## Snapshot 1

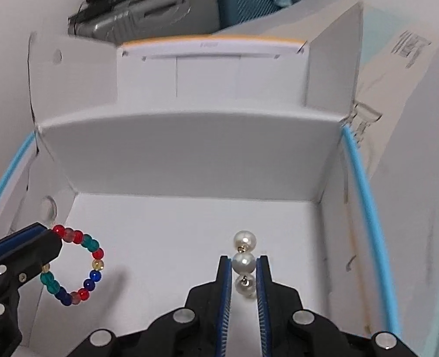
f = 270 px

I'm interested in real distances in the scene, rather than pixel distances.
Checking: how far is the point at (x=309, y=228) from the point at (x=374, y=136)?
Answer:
223 millimeters.
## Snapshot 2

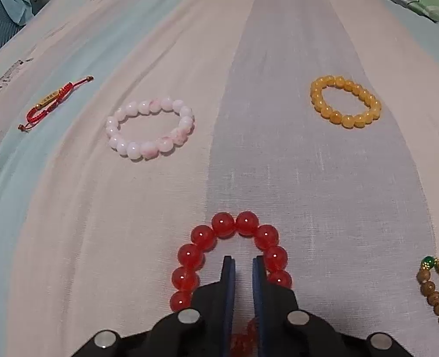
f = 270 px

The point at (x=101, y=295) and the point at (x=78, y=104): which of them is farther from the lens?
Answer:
The point at (x=78, y=104).
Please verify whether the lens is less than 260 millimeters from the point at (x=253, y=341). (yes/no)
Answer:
Yes.
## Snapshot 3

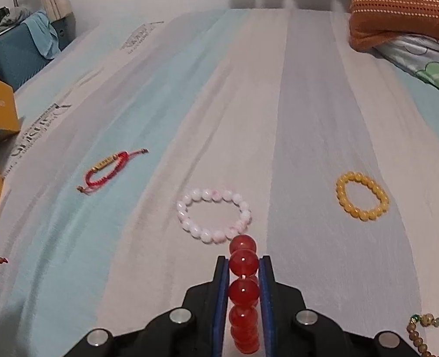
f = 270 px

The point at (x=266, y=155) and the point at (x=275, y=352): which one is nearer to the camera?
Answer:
The point at (x=275, y=352).
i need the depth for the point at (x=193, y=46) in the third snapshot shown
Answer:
715 millimeters.
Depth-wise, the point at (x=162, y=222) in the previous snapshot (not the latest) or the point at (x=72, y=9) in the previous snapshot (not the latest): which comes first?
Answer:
The point at (x=162, y=222) in the previous snapshot (not the latest).
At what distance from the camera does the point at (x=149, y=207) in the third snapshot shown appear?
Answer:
290 millimeters.
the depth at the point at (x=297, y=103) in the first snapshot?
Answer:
435 millimeters.
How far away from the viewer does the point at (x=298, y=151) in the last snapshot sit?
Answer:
340 millimeters.
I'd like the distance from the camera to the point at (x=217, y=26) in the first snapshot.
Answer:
813 millimeters.
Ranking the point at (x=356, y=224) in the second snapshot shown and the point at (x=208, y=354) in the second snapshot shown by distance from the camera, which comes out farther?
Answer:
The point at (x=356, y=224) in the second snapshot shown.
